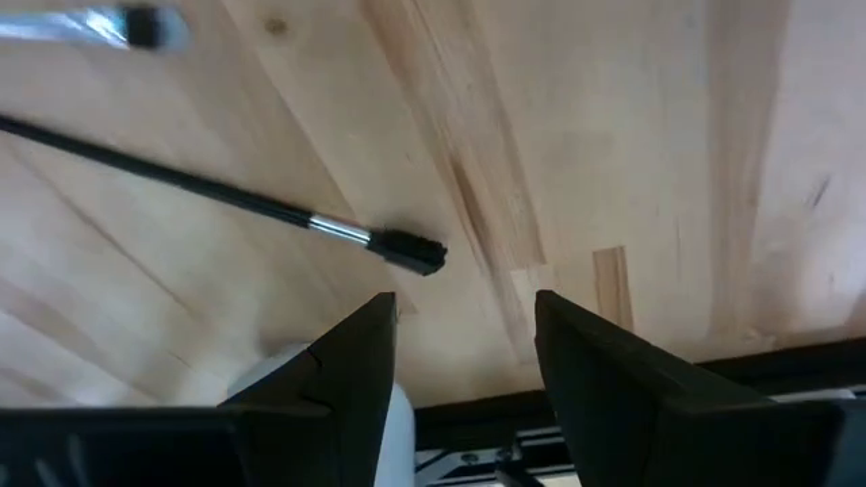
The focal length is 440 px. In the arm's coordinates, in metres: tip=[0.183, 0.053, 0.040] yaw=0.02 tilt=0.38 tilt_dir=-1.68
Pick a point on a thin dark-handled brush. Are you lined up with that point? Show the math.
Thin dark-handled brush: at (416, 252)
Where the gripper would land: (472, 193)
Gap right in the image ~ -0.018 m
Gap up in the image ~ -0.019 m
Image right, in the arm's axes = (cos(yaw), sin(yaw)) = (cos(0.02), sin(0.02)) = (1.000, 0.020)
Image up, in the arm's axes = (-sin(yaw), cos(yaw)) = (-0.020, 1.000)
Move = gap right * image right + gap up * image up = -0.018 * (1.000, 0.020) + (-0.019) * (-0.020, 1.000) = (-0.018, -0.019) m
Target = tip + move = (0.183, 0.053) + (-0.018, -0.019) = (0.165, 0.034) m
Length of the move = sqrt((-0.018)**2 + (-0.019)**2) = 0.026 m
Lined up (within 0.02 m)? 0.026 >= 0.02, so no
